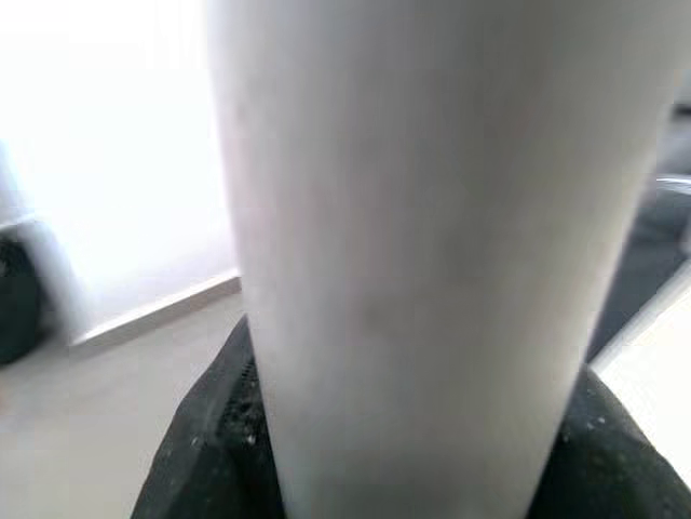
From where this photo was taken, how far away is the point at <496, 247>? Round it. Don't use digits.
Answer: Five centimetres
Given 10 centimetres, is the point at <213, 404> nearer the camera than that? Answer yes or no.
Answer: Yes
What distance separates the point at <641, 455> from the camera? Round it. Don't use digits.
Answer: Six centimetres
From the camera, how far is the point at <583, 94>? Round it. Don't use digits.
Answer: Four centimetres
